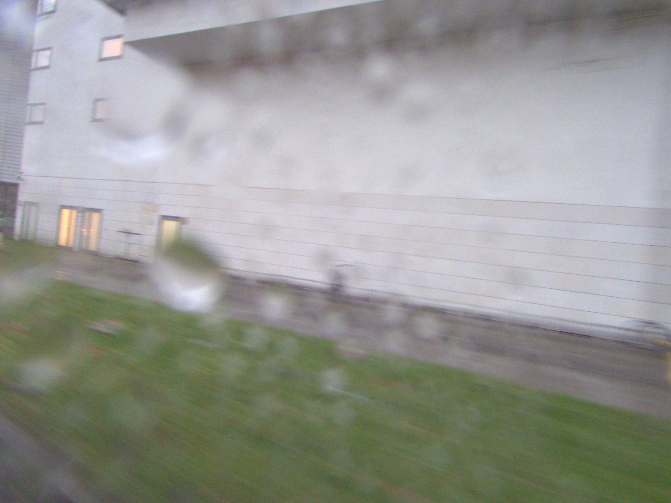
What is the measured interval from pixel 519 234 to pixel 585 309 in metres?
2.57

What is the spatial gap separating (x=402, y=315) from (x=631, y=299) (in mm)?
5908

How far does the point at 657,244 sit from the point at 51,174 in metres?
26.3

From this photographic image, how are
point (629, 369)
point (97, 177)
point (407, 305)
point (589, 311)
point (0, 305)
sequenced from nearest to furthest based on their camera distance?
point (0, 305) < point (629, 369) < point (589, 311) < point (407, 305) < point (97, 177)

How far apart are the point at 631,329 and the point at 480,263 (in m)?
4.05

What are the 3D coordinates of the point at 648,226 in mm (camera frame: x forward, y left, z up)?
(10664, -8047, 603)

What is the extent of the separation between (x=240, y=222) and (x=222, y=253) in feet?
4.75

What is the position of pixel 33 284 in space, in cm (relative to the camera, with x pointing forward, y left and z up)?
(849, 621, -66)

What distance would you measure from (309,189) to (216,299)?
6229 millimetres

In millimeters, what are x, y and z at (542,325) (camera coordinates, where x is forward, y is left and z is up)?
(11132, -5600, -1918)

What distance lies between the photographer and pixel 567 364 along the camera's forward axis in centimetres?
739

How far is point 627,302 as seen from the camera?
424 inches

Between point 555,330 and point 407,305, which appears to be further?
point 407,305

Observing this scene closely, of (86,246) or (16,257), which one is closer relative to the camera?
(16,257)

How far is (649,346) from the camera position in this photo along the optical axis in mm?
10477

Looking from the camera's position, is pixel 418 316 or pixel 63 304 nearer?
pixel 63 304

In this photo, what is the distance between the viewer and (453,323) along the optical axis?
10.6 meters

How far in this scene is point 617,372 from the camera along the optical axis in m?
7.22

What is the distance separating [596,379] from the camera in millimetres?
6540

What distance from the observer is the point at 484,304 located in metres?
12.3

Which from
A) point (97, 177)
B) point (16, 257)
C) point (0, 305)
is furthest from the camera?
point (97, 177)

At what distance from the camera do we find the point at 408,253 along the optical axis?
13.4 metres

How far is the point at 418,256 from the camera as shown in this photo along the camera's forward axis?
13210mm
